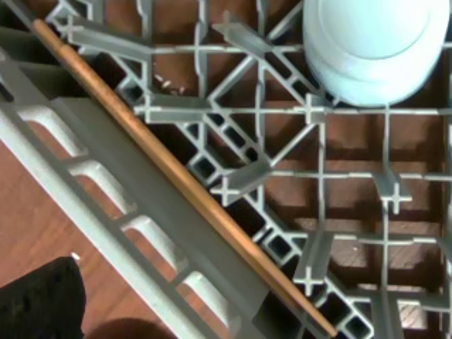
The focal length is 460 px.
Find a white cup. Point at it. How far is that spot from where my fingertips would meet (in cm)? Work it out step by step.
Where the fingertips would meet: at (295, 296), depth ≈ 9.5 cm
White cup: at (377, 6), depth ≈ 17.8 cm
Forward = object depth - fingertip depth = 17.8 - 9.5 = 8.3 cm
Right of the fingertips ≈ 3.2 cm
Down from the fingertips ≈ -8.1 cm
Straight-line distance = √(forward² + right² + down²) = √(8.3² + 3.2² + (-8.1)²) = 12.0 cm
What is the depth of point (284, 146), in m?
0.290
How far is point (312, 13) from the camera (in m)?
0.184
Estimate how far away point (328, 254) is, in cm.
23.6
